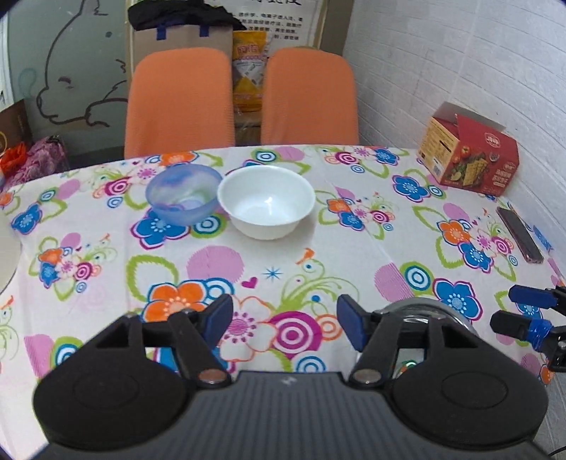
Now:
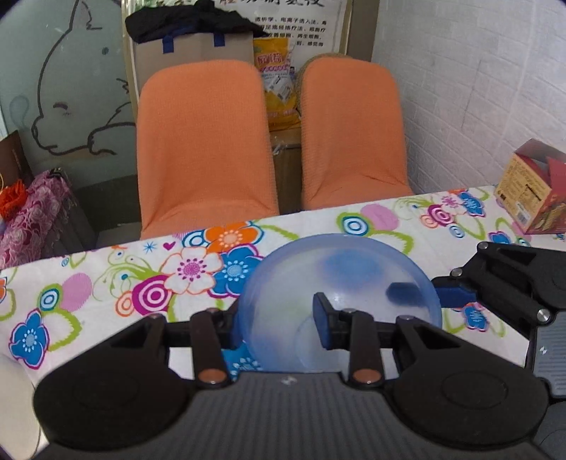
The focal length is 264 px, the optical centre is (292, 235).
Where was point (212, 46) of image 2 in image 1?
[198, 36]
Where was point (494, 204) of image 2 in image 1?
[413, 161]
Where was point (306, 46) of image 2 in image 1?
[283, 39]
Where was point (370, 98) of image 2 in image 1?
[325, 83]
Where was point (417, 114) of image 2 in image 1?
[375, 101]
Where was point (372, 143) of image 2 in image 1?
[325, 121]
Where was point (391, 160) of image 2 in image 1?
[343, 137]
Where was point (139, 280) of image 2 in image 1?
[112, 180]
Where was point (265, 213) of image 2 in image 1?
hidden
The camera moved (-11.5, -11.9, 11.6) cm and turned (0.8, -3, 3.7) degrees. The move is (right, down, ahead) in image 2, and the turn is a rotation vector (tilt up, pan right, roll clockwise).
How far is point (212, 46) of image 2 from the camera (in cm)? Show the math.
Same point in image 1: (198, 36)
Lens distortion: too large to triangulate
Depth by eye ≈ 69.3 cm
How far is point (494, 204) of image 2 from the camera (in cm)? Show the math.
Same point in image 1: (413, 161)
Lens distortion: too large to triangulate
Depth by eye ≈ 41.1 cm
